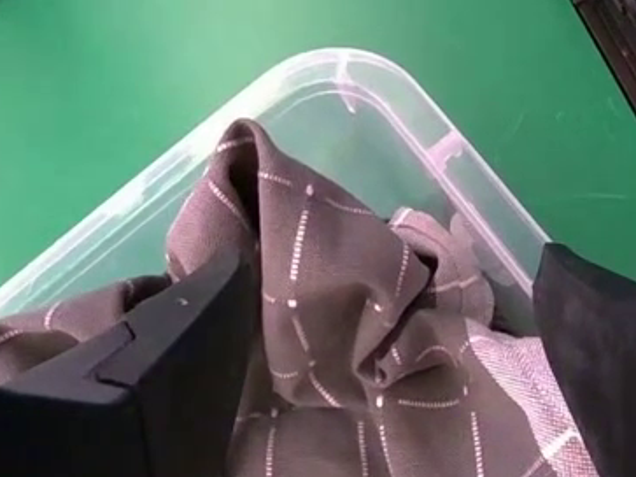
[request] Along the approach axis, how far is the dark cloth @ (353, 314) ahead of the jaws?
[reply] Around 5 centimetres.
[request] Which way should you move, and how far in each direction, so you point directly at the dark cloth @ (353, 314)?
[reply] 1 centimetre left; 4 centimetres down.
